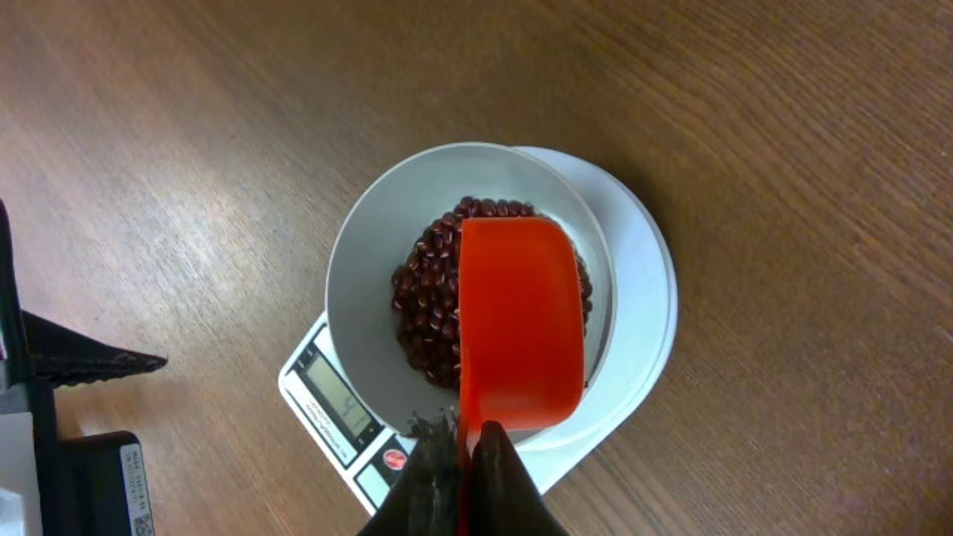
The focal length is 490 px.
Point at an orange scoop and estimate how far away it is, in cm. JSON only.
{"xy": [521, 307], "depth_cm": 10.8}
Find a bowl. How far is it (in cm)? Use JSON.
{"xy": [481, 170], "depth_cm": 20.9}
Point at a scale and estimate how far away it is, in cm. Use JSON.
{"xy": [365, 451], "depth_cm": 27.4}
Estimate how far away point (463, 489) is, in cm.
7.4
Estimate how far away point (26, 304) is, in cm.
41.3
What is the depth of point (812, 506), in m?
0.215
